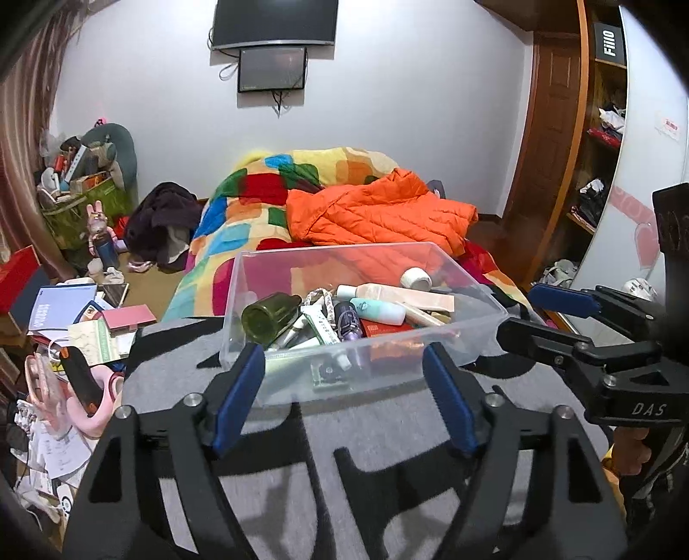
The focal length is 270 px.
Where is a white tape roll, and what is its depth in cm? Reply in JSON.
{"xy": [414, 278], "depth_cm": 33.9}
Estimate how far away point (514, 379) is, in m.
0.24
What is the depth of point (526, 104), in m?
1.51
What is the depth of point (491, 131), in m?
1.72
